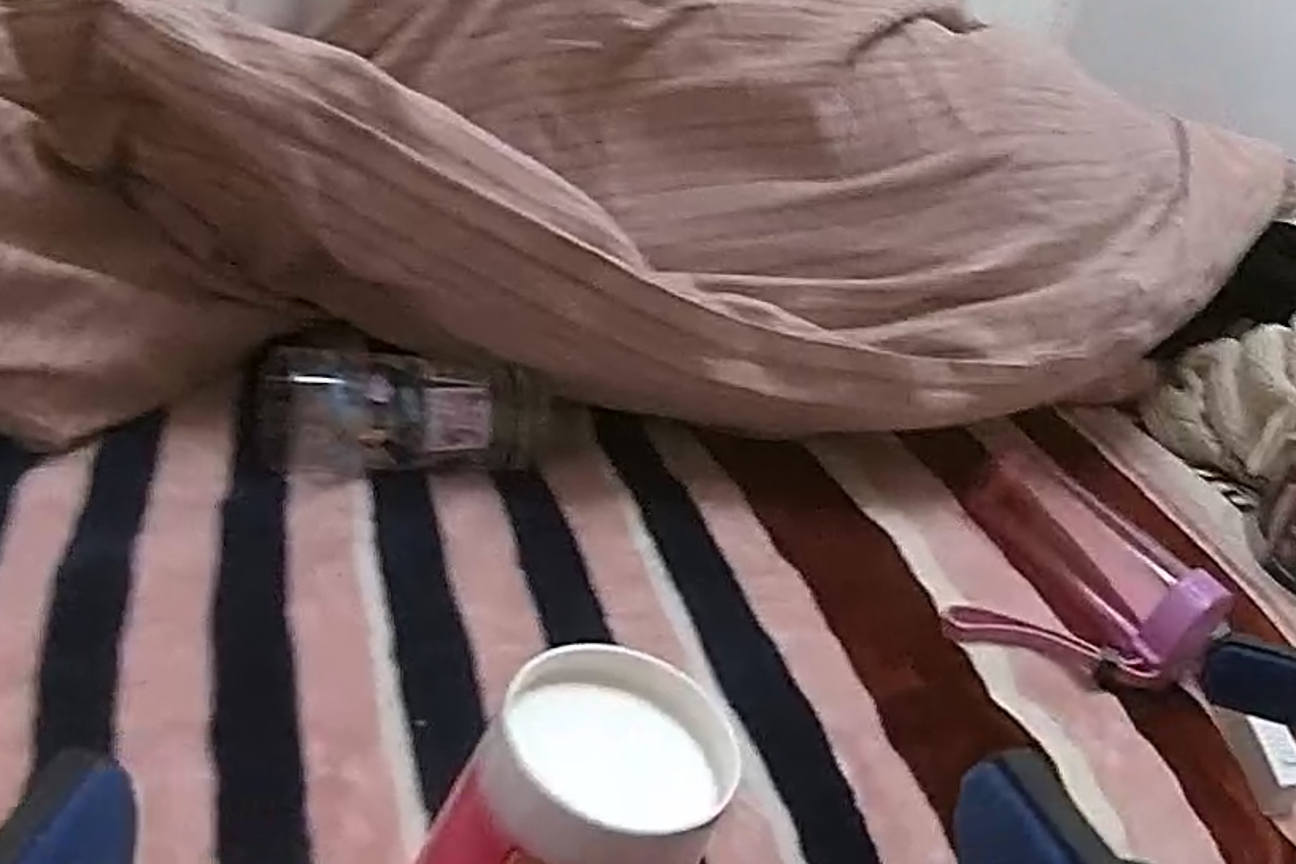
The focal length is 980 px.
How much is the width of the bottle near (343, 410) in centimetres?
Around 5.8cm

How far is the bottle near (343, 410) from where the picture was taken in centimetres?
Around 46.5cm

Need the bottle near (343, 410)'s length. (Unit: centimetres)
Around 15.9cm

